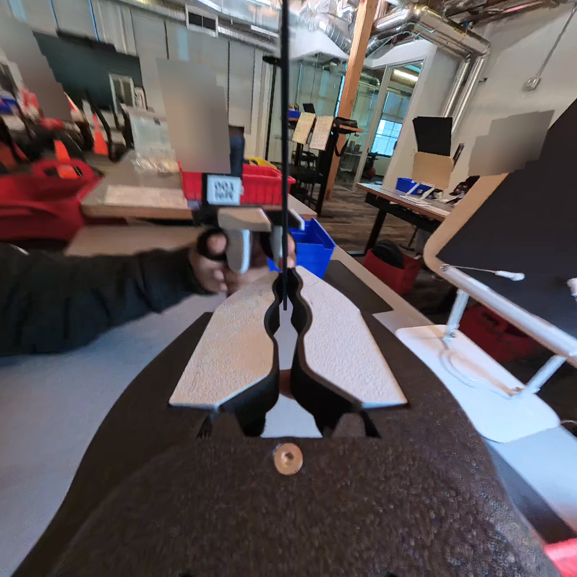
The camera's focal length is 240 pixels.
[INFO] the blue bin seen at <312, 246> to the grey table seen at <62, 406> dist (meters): 0.48
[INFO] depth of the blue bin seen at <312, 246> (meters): 0.56
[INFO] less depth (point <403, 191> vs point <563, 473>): point <563, 473>
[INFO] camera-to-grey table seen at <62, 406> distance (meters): 0.28
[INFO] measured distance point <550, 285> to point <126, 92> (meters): 3.24
